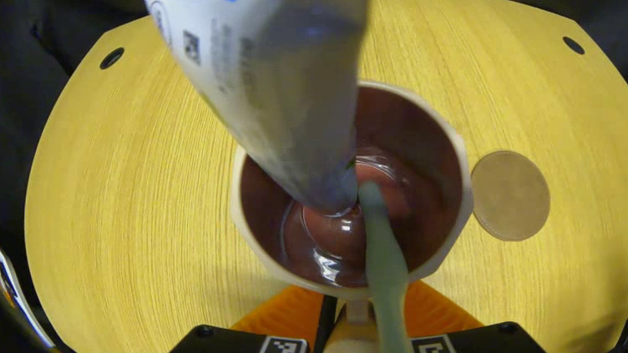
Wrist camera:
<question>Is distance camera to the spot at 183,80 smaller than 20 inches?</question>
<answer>Yes</answer>
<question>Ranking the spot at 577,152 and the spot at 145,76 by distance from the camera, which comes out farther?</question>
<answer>It would be the spot at 145,76.</answer>
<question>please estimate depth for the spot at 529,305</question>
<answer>Its depth is about 8.0 inches.</answer>
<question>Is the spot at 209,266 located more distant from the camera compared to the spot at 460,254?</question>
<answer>Yes</answer>
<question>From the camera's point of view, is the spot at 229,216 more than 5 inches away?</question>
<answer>Yes</answer>
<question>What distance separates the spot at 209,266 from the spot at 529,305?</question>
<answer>Straight line: 15.0 inches.</answer>
